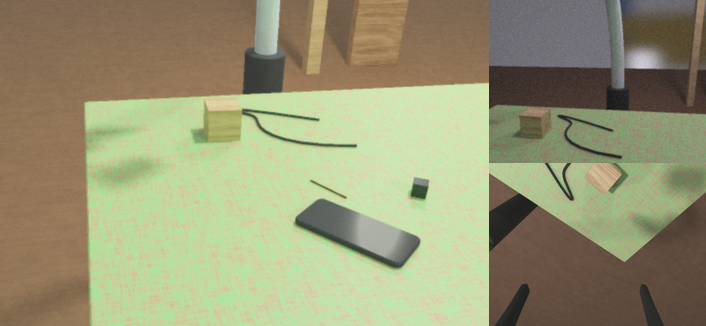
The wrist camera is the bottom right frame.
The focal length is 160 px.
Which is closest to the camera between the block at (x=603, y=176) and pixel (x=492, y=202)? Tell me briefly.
Going with the block at (x=603, y=176).
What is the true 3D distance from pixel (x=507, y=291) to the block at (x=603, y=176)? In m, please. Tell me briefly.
Close to 1.74 m.
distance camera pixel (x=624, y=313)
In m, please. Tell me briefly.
Depth: 1.72 m.
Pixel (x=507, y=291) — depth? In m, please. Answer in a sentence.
I'd estimate 1.62 m.
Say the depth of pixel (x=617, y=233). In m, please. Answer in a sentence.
Its depth is about 0.43 m.
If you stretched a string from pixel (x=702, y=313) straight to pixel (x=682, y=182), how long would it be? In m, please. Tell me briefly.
Just about 1.79 m.
